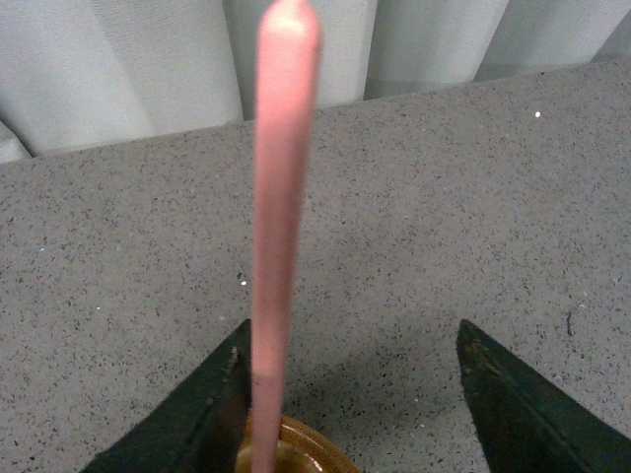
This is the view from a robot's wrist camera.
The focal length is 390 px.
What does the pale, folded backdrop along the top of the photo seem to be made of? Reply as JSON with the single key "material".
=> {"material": "fabric"}
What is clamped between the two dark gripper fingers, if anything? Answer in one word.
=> Nothing
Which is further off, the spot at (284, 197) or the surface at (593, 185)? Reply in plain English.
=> Looks like the surface at (593, 185).
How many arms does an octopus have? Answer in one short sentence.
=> An octopus has eight arms.
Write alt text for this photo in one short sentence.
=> A pink stick-like object rises from a brown round-rimmed container on a speckled grey surface, with dark gripper fingers nearby.
